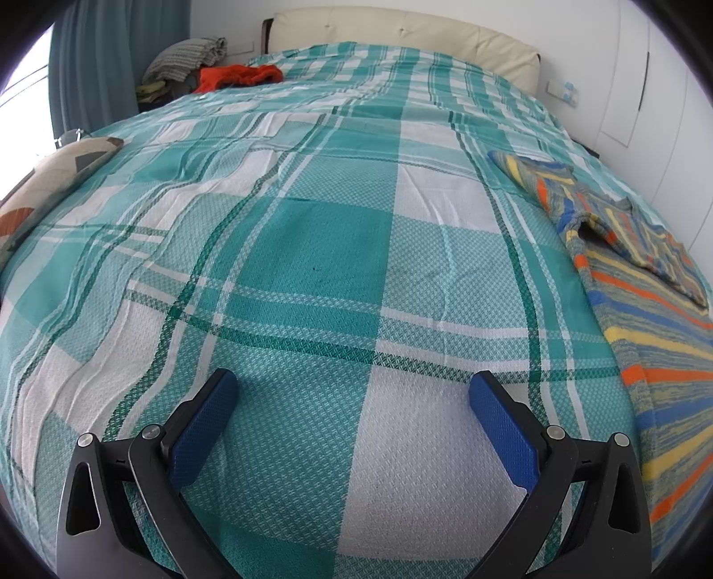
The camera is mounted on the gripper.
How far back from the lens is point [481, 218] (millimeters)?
165mm
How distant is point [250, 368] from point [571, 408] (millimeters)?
129mm
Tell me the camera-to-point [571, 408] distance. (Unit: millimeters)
80mm
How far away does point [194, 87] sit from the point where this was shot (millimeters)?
1236mm
